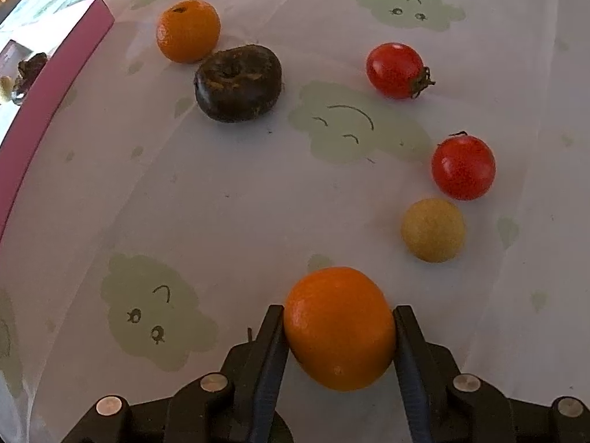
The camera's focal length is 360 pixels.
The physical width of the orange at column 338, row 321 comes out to 3 centimeters.
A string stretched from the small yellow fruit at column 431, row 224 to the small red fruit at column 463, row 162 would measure 3 centimeters.
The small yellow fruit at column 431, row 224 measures 2 centimeters across.
